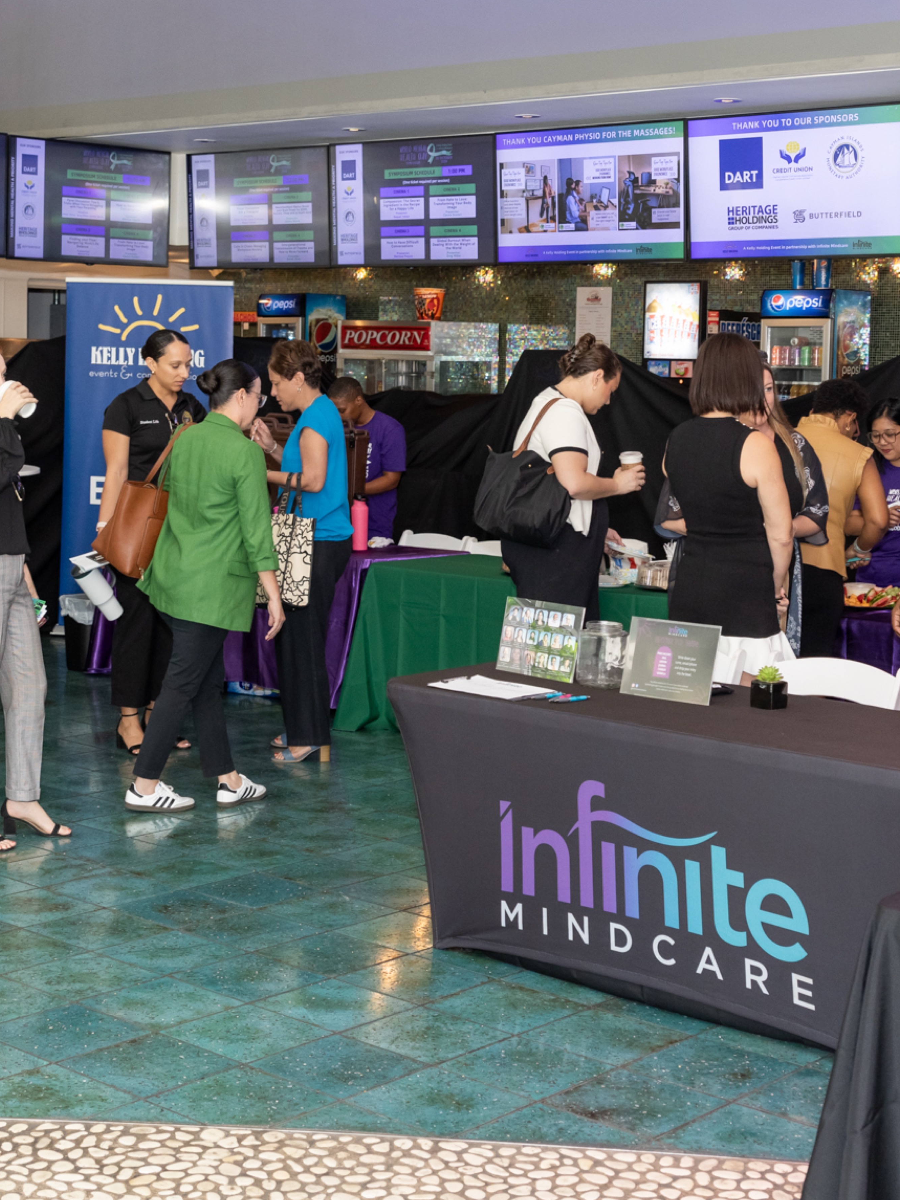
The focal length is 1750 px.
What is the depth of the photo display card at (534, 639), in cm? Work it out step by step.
Edge pixels: (500, 633), (578, 646)
Actual size ≈ 19.2 cm
Size in pixels = √((578 − 500)² + (646 − 633)²) = 79 px
Distance = focal length × actual size / size in pixels = 1750 × 19.2 / 79 = 425.3 cm
